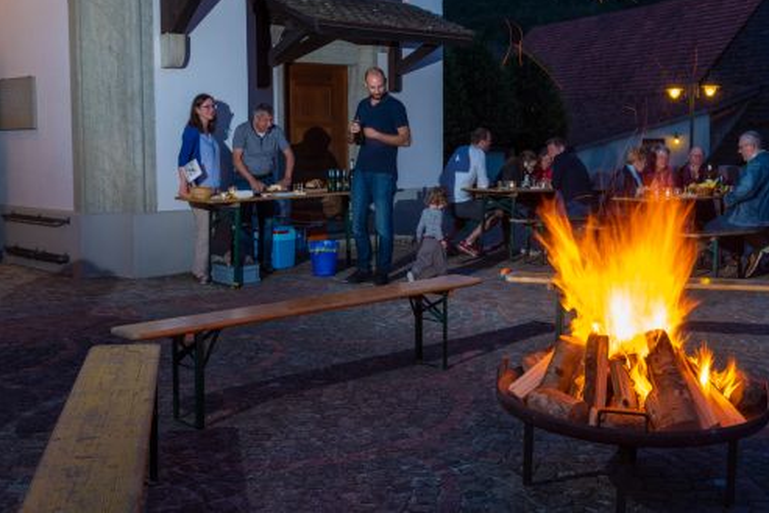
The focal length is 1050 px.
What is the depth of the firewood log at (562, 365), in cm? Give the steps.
Opposite edges: (572, 338), (557, 389)
Actual size ≈ 23.5 cm
Apparent size = √((572 − 557)² + (389 − 338)²) = 53 px
Distance from the camera = focal length × actual size ÷ apparent size = 1050 × 23.5 ÷ 53 = 465.6 cm
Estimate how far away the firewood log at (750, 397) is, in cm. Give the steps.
Opposite edges: (760, 380), (747, 416)
Actual size ≈ 16.5 cm
Apparent size = √((760 − 747)² + (416 − 380)²) = 38 px
Distance from the camera = focal length × actual size ÷ apparent size = 1050 × 16.5 ÷ 38 = 455.9 cm
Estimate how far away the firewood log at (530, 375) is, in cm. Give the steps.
Opposite edges: (508, 391), (552, 355)
Actual size ≈ 25.5 cm
Apparent size = √((552 − 508)² + (391 − 355)²) = 57 px
Distance from the camera = focal length × actual size ÷ apparent size = 1050 × 25.5 ÷ 57 = 469.7 cm
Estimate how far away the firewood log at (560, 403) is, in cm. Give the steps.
Opposite edges: (528, 394), (587, 415)
Actual size ≈ 25.2 cm
Apparent size = √((587 − 528)² + (415 − 394)²) = 63 px
Distance from the camera = focal length × actual size ÷ apparent size = 1050 × 25.2 ÷ 63 = 420.0 cm
